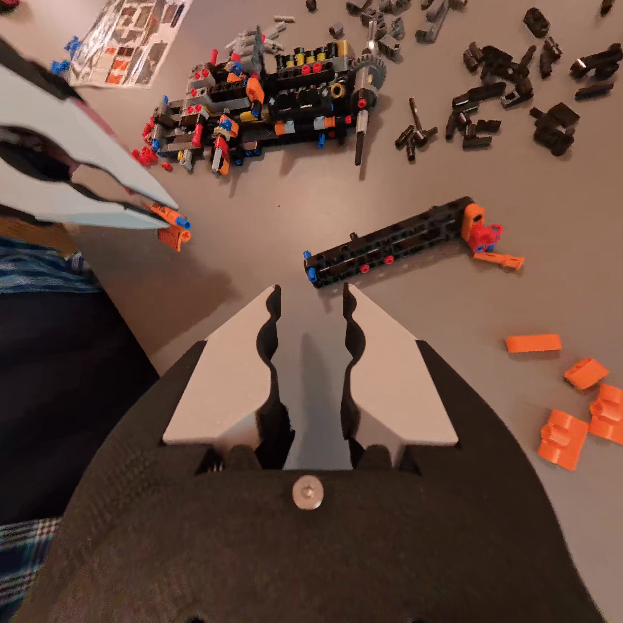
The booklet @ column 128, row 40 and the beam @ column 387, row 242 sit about 0.426 metres from each other.
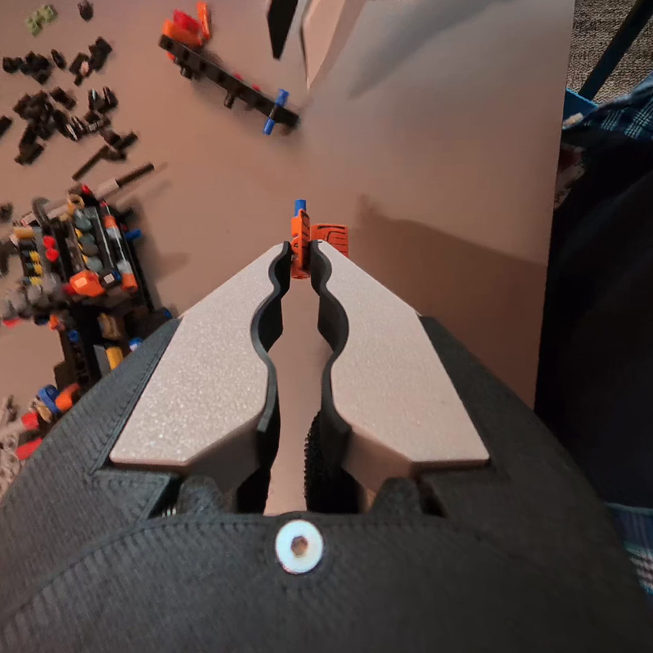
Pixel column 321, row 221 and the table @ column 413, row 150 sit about 0.061 metres from each other.
